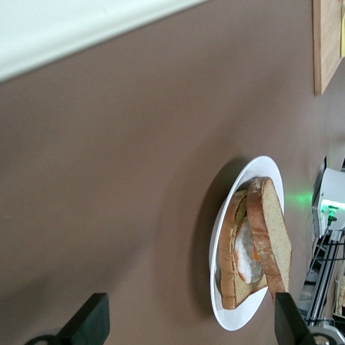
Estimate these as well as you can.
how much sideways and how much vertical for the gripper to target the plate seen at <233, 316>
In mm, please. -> 38 to the right, then 113 down
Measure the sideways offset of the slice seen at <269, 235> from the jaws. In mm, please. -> 76 to the right
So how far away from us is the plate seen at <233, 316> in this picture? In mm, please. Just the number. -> 365
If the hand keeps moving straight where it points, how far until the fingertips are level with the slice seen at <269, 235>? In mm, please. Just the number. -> 170
